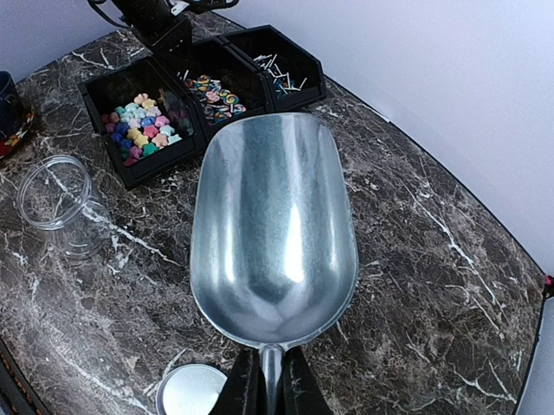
the depth at the candies at 141,128? Answer in a sentence. I'd say 40.3 cm.
Looking at this photo, would you say the metal scoop at 272,225 is nearer to the camera than point 429,52? Yep.
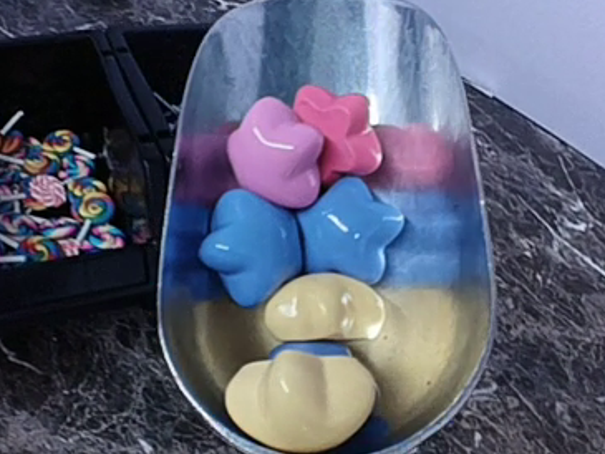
the depth at the candies at 249,242? Answer in a sentence. I'd say 12.4 cm.
Looking at this photo, would you say point 335,274 is nearer to the camera than the silvery scoop at 320,53? Yep.
